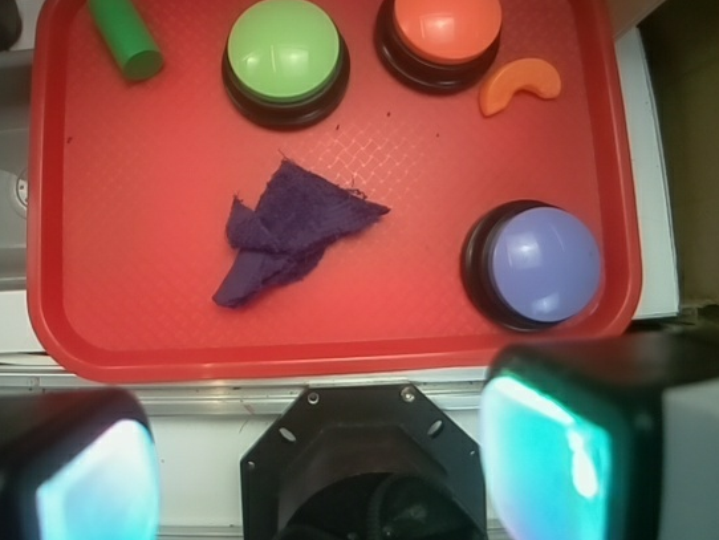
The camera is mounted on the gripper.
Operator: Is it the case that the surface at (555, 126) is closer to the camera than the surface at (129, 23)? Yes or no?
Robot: No.
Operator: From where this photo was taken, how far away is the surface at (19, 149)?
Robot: About 29.1 cm.
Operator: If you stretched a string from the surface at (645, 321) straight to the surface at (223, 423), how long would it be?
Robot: About 30.9 cm.
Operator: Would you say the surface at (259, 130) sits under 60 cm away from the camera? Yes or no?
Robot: Yes.
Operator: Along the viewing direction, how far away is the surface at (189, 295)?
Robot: About 28.2 cm.
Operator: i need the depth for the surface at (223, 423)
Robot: About 28.8 cm.
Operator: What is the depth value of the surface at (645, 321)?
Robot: About 32.4 cm.
